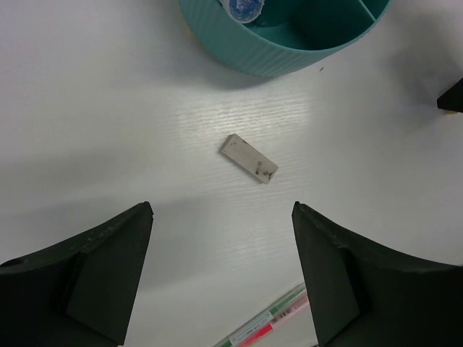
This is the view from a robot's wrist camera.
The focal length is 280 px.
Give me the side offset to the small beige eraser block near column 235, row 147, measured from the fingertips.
right by 0.9 centimetres

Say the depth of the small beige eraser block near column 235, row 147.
about 25.9 centimetres

